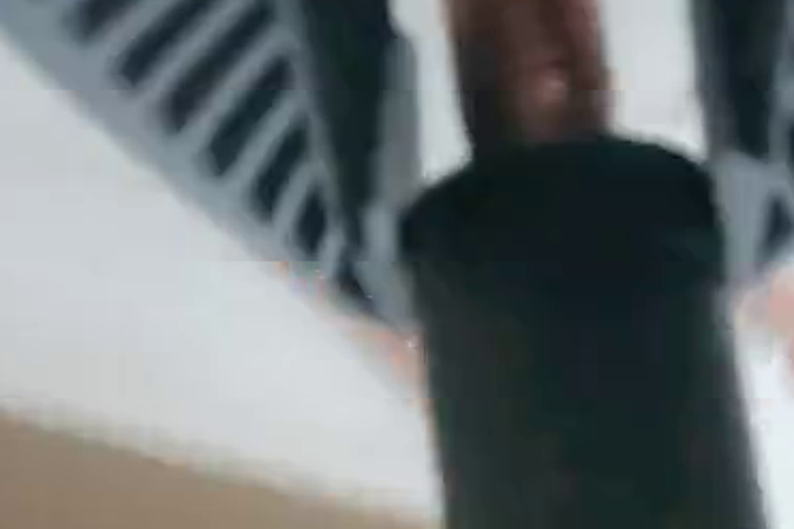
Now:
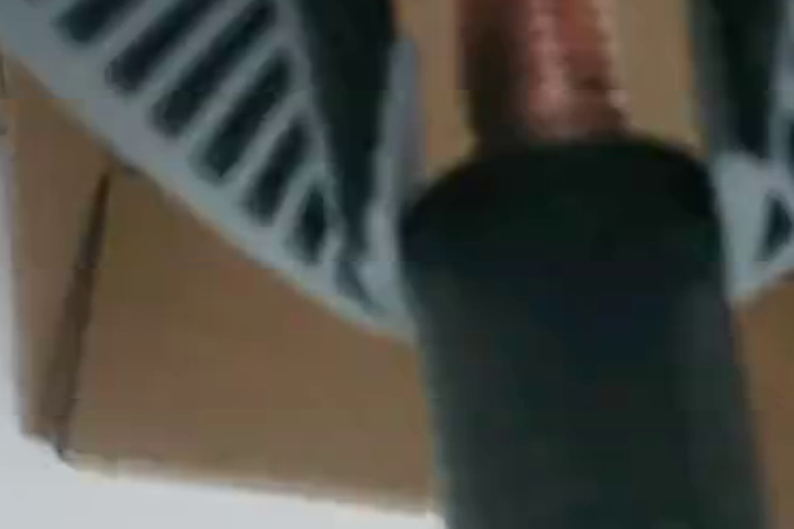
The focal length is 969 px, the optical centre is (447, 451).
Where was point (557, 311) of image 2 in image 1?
moved
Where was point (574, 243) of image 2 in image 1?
moved
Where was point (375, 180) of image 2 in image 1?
on the gripper
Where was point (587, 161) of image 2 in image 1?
on the gripper
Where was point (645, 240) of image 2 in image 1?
on the gripper
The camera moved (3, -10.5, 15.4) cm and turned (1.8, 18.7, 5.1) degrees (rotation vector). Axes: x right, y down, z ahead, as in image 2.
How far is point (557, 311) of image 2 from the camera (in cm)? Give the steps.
Match in image 1: it moved, so can't triangulate
Depth ~ 9.2 cm
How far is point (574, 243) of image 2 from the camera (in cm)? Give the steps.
Match in image 1: it moved, so can't triangulate
Depth ~ 9.4 cm
